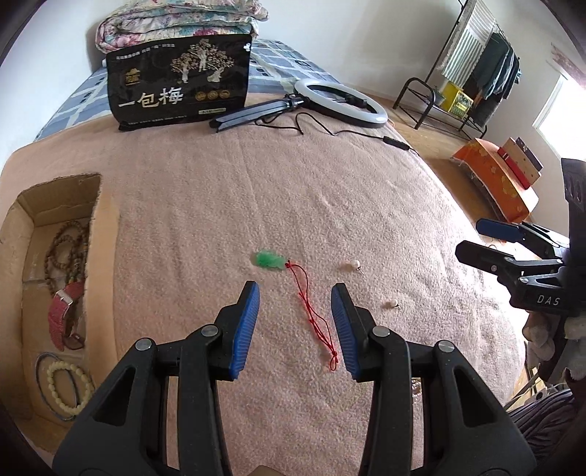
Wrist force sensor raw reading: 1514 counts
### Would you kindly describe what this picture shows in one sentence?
Black robotic grippers reach over a cloth-covered table with a few small items, including a green one beside a red cord, with an open box on the left and a white lamp at the far end.

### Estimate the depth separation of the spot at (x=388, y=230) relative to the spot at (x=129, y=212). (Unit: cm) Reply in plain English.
The extra depth of the spot at (x=388, y=230) over the spot at (x=129, y=212) is 7.8 cm.

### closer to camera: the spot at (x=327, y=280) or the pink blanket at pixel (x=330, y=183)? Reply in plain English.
Comparing how far the spot at (x=327, y=280) and the pink blanket at pixel (x=330, y=183) are from the camera, the nearer is the spot at (x=327, y=280).

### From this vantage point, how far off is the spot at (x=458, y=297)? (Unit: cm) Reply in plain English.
The spot at (x=458, y=297) is at a depth of 25.2 cm.

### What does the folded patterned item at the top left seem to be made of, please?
Soft fabric

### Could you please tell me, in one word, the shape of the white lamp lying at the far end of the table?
Ring

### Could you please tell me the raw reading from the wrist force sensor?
1514 counts

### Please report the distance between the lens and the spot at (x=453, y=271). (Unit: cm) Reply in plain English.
In this image, the depth of the spot at (x=453, y=271) is roughly 27.9 cm.

